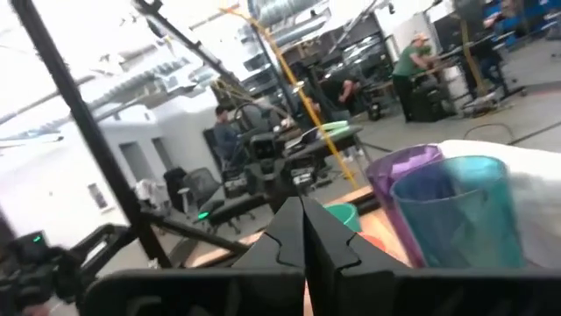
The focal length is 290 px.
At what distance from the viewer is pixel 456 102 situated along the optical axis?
176.84 inches

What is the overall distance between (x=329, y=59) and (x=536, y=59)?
11.261ft

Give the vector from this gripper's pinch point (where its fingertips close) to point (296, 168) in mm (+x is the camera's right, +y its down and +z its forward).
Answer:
(26, -1, 455)

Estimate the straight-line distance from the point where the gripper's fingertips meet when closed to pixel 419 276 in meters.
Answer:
0.073

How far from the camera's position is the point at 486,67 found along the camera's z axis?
13.685 ft

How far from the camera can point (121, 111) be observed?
5.106m

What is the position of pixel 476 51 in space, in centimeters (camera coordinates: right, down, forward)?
(294.4, -161.3, 415.2)

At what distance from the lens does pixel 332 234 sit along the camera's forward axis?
0.075m

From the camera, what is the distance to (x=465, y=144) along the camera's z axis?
33.3 cm

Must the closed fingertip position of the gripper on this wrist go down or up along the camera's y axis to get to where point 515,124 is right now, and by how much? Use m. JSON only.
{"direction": "up", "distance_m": 0.436}

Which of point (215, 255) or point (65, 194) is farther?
point (65, 194)

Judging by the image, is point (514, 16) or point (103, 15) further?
point (514, 16)

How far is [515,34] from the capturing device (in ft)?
15.311

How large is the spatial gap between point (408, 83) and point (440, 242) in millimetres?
5290

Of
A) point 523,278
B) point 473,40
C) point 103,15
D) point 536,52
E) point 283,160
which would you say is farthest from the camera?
point 536,52

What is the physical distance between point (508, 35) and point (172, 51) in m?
5.657

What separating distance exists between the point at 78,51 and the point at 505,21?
21.698ft

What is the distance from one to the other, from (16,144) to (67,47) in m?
2.094

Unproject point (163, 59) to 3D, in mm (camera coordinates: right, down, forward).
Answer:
(-1928, -1689, 4716)

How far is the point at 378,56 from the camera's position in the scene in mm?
5536

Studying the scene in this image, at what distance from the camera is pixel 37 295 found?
0.613m

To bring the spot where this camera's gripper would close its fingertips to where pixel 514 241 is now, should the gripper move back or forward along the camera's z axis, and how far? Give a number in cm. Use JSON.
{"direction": "forward", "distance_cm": 11.4}

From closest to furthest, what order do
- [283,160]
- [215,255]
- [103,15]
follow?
[283,160] < [215,255] < [103,15]

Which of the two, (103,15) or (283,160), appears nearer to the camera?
(283,160)

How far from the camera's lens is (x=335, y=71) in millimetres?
5687

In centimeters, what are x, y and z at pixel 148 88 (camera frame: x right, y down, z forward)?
(-236.6, -130.7, 512.6)

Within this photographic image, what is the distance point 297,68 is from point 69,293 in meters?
1.222
